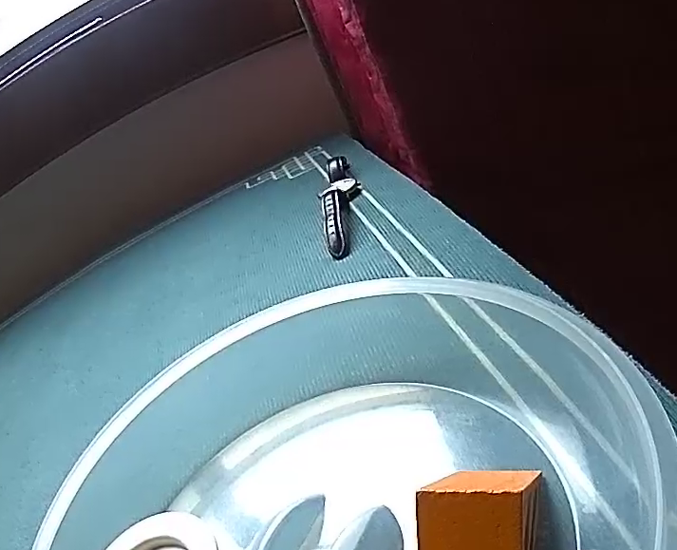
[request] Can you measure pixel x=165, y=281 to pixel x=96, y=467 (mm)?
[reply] Roughly 246 mm.
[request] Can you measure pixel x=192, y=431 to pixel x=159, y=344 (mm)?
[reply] Roughly 129 mm.
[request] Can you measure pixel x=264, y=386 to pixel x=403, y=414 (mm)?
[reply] Roughly 67 mm.
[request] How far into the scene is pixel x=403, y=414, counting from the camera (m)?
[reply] Roughly 0.221 m.
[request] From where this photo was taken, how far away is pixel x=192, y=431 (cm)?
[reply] Roughly 24.8 cm.
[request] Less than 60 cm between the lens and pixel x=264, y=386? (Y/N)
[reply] Y.
